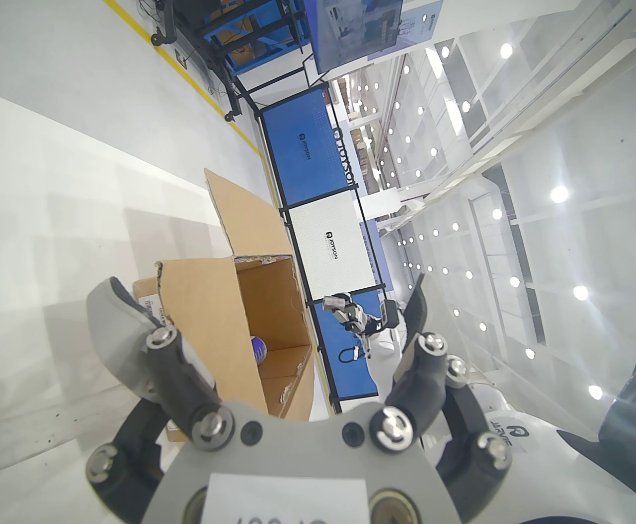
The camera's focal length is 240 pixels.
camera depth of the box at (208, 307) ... 22 centimeters
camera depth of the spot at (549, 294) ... 386 centimeters
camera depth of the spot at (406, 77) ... 521 centimeters
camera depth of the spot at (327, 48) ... 209 centimeters
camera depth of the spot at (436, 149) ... 538 centimeters
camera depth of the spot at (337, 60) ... 227 centimeters
